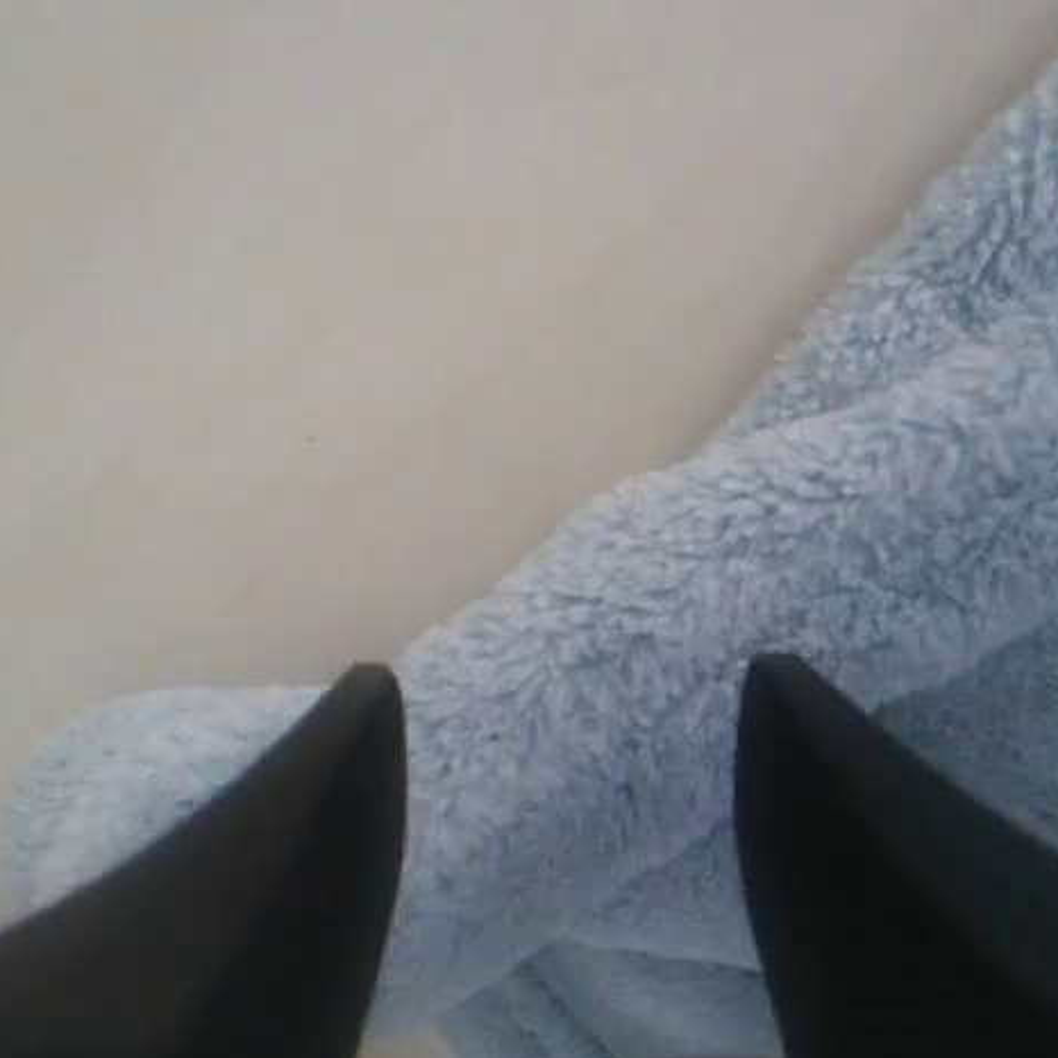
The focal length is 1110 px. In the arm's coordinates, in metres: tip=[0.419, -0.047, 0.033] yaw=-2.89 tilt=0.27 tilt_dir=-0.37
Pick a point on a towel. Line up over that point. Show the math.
Towel: at (1006, 493)
Spot straight below the gripper: (622, 708)
Gap right in the image ≈ 0.045 m
Gap up in the image ≈ 0.028 m
Image right, in the arm's axes = (cos(yaw), sin(yaw)) = (cos(-2.89), sin(-2.89)) = (-0.969, -0.249)
Image up, in the arm's axes = (-sin(yaw), cos(yaw)) = (0.249, -0.969)
Move = gap right × image right + gap up × image up = 0.045 × (-0.969, -0.249) + 0.028 × (0.249, -0.969) = (-0.037, -0.038) m
Target = tip + move = (0.419, -0.047) + (-0.037, -0.038) = (0.382, -0.085) m
Length of the move = √((-0.037)² + (-0.038)²) = 0.053 m
Already lined up (within 0.02 m)? 0.053 ≥ 0.02, so no
